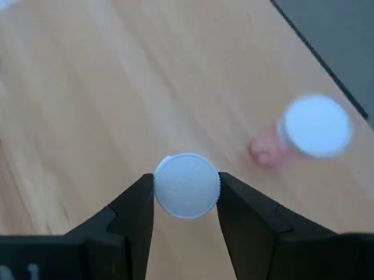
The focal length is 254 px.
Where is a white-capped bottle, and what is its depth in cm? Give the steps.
Position in the image: (187, 185)
Edge pixels: (187, 152), (187, 218)
Span in the image = 218 - 152 = 66 px
Physical span ≈ 2.6 cm
Distance from the camera = focal length * physical span / span in the image = 254 * 2.6 / 66 = 10.0 cm
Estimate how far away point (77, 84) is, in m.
0.181
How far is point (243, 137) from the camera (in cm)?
16.7
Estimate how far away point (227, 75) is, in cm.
17.6
